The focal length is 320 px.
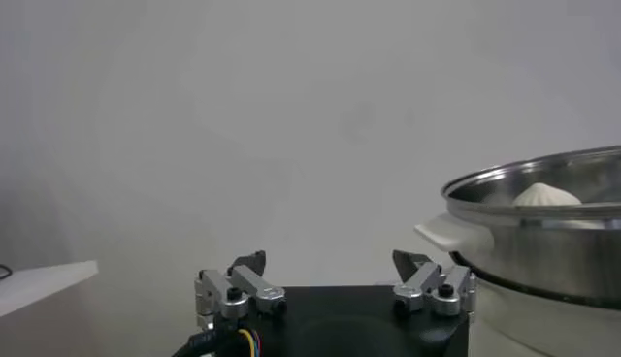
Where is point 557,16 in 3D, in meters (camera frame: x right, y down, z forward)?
(0.473, -0.321, 0.612)

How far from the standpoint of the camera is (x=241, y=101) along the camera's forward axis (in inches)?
24.88

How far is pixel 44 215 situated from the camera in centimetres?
65.9

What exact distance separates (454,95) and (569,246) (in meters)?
0.466

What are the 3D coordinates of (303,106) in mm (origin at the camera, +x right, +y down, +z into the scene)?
(-20, -149, 633)

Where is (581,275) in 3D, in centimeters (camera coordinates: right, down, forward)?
(19.5, 6.8, 22.9)

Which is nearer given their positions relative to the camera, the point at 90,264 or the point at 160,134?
the point at 90,264

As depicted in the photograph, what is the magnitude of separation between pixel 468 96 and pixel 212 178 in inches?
21.19

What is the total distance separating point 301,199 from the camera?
2.141 ft

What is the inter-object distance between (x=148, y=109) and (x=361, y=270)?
21.36 inches

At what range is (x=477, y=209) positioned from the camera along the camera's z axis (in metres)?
0.292

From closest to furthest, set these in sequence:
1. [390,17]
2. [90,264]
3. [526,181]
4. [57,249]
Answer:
[526,181]
[90,264]
[390,17]
[57,249]

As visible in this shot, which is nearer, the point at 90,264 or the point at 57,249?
the point at 90,264

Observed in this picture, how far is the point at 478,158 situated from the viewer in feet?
2.112

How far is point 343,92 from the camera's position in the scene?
2.068ft

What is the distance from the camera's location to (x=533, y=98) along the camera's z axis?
2.067 feet

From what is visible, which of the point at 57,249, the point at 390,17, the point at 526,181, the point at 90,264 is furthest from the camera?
the point at 57,249

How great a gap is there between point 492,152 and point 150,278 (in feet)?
2.477

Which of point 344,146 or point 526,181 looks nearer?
point 526,181

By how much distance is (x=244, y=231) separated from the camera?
2.164ft

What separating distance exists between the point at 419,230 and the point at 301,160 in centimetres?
34.4

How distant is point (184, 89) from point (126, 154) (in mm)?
179

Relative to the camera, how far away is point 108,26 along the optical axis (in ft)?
2.026
